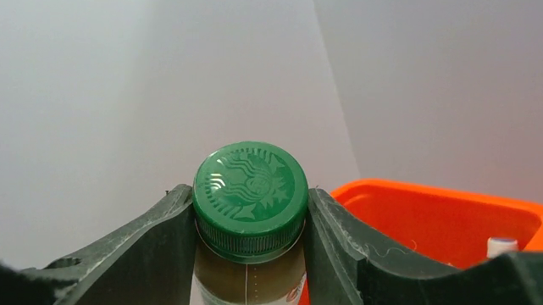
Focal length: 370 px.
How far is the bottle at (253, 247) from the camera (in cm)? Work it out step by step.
Real size ~ 3.7 cm
Edge pixels: (197, 247), (301, 247)
Apparent size = 301 - 197 = 104 px
Depth = focal length * real size / apparent size = 370 * 3.7 / 104 = 13.2 cm
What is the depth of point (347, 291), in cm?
8.0
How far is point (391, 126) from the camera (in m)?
0.744
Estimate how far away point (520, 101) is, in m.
0.505
